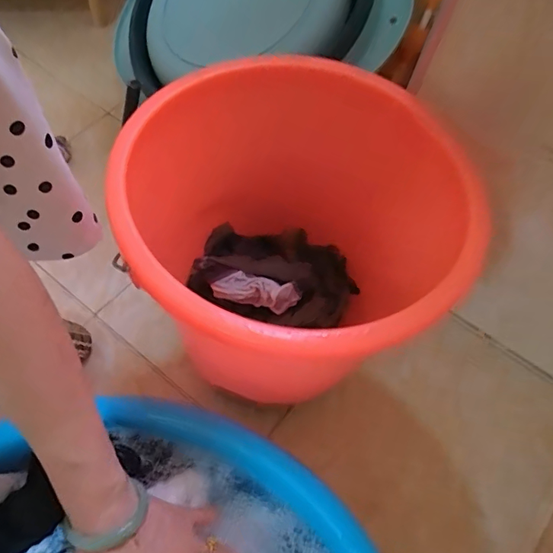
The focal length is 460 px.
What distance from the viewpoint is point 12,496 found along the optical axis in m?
0.367

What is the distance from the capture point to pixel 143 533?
0.340 m

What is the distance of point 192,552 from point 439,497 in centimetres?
34.3

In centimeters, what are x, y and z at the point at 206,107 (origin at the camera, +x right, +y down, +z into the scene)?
(-8.3, -19.3, 53.7)

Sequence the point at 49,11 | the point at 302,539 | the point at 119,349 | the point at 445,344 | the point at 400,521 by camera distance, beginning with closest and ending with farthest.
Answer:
the point at 302,539, the point at 400,521, the point at 119,349, the point at 445,344, the point at 49,11

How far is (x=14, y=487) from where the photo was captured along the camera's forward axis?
0.370 m

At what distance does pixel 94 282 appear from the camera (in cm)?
66.4

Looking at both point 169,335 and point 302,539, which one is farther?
point 169,335

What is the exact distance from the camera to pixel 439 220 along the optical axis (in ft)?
1.738

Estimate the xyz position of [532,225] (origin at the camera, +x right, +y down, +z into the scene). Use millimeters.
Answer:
(282, -54, 544)

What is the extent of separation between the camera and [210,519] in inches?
15.64

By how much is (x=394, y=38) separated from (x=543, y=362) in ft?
1.567

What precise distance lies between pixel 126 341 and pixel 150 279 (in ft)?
1.099

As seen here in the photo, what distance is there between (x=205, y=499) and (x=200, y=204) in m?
0.388

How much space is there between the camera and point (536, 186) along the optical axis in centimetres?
51.5

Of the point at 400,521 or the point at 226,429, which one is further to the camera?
the point at 400,521

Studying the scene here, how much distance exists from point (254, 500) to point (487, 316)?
423mm

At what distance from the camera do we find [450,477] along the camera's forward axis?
57.5cm

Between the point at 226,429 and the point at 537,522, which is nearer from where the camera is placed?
the point at 226,429

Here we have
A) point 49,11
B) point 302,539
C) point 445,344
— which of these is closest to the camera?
point 302,539

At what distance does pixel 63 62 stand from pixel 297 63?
760 mm

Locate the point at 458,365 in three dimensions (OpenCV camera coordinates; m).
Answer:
(0.261, 0.130, 0.680)

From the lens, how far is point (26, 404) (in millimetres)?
291
